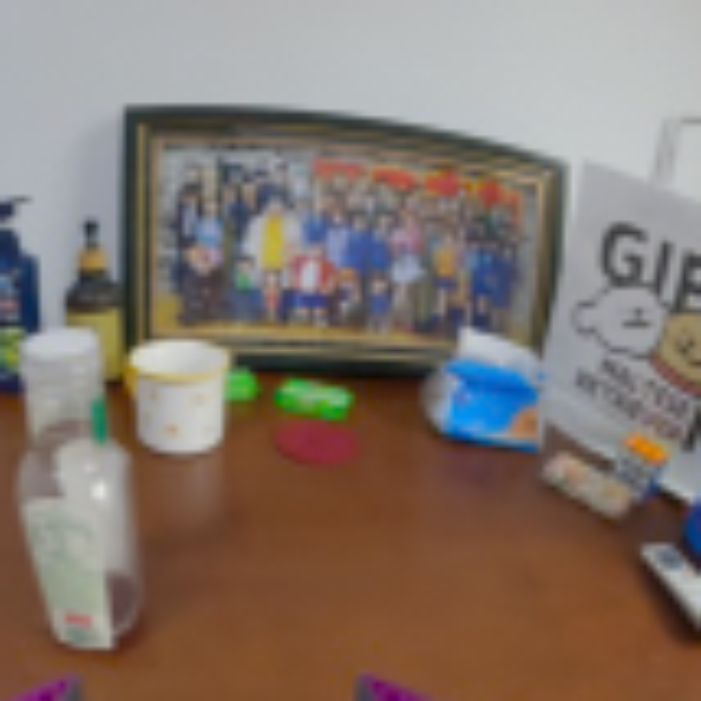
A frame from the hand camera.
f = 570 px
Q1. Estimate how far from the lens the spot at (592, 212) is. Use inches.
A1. Roughly 25.6 inches.

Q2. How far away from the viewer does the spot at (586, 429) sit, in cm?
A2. Maybe 69.0 centimeters.

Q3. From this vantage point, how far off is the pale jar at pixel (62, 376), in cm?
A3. Estimated at 27.0 centimeters.

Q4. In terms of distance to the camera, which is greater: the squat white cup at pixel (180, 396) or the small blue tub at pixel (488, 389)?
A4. The small blue tub sits farther back.

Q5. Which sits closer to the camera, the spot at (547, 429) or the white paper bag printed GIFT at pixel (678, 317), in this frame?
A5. The white paper bag printed GIFT at pixel (678, 317) is in front.

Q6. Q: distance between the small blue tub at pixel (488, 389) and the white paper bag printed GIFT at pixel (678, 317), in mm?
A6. That's roughly 258 millimeters.

